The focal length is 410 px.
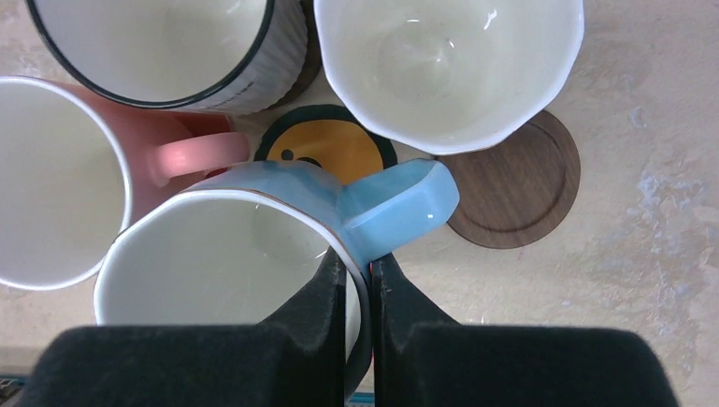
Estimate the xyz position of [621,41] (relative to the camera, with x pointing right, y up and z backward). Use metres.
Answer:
(0.154, 0.095, -0.235)

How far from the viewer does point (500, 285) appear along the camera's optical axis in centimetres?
26.3

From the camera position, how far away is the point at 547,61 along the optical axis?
0.131 meters

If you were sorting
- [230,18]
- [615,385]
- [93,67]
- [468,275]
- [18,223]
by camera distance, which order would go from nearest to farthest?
[615,385] → [93,67] → [18,223] → [230,18] → [468,275]

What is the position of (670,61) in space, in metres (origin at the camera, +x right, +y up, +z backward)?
(0.184, 0.084, -0.236)

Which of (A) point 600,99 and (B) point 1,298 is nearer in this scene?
(A) point 600,99

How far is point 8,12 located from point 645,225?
0.412 meters

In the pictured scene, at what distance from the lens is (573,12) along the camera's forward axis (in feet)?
0.406

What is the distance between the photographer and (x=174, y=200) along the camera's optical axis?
10.9 cm

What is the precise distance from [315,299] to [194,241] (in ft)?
0.242

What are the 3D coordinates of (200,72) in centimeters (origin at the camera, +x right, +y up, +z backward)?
(-9.5, 7.8, -24.4)

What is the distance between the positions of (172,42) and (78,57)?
104 millimetres

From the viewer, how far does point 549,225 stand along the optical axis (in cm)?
24.9

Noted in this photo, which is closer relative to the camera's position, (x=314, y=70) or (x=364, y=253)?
(x=364, y=253)

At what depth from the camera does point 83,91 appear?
0.152 metres

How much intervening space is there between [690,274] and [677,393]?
8.6 cm

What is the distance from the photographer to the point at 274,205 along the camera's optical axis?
0.108 meters

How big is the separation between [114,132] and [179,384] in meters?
0.146

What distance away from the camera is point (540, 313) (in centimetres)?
26.6

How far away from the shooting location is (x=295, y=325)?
0.076m

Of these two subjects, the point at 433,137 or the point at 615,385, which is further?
the point at 433,137

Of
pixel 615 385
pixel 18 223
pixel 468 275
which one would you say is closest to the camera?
pixel 615 385

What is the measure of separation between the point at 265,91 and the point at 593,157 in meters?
0.198
